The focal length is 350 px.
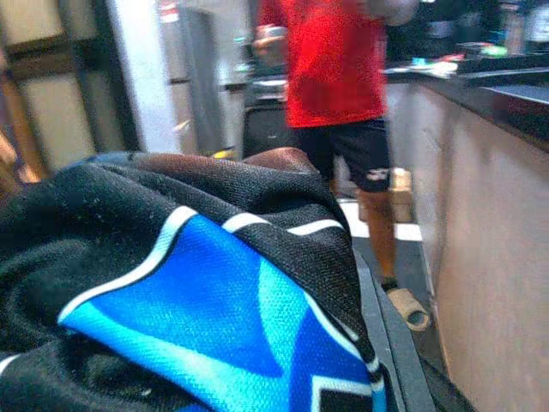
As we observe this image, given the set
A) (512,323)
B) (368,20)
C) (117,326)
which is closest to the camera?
(117,326)

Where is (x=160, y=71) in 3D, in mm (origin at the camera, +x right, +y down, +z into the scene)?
(-386, -436, 1154)

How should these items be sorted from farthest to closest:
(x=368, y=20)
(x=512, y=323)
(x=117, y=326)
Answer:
(x=368, y=20) > (x=512, y=323) > (x=117, y=326)

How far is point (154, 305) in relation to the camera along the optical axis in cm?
6.2

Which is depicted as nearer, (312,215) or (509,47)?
(312,215)

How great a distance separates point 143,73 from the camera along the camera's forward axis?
1082 millimetres

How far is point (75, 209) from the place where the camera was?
0.213ft

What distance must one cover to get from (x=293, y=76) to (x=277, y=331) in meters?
1.106

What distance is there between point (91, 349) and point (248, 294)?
0.099 feet

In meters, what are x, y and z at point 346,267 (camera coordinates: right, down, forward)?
(0.014, 0.013, 0.070)

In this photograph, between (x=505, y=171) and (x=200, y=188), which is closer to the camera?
(x=200, y=188)

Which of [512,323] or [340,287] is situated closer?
[340,287]

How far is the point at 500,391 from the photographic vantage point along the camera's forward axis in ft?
1.946

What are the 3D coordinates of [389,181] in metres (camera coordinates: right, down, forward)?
(0.356, -0.065, 1.089)

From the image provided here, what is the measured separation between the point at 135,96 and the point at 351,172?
2.344ft

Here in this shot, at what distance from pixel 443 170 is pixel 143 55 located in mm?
1036

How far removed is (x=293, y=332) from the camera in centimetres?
6.1

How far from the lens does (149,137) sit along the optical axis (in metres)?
1.127

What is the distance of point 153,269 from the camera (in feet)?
0.209

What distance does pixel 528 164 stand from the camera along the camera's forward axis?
546 millimetres

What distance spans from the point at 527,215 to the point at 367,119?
1.965ft

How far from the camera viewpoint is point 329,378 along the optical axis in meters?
0.062

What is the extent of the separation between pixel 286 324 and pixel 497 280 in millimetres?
724
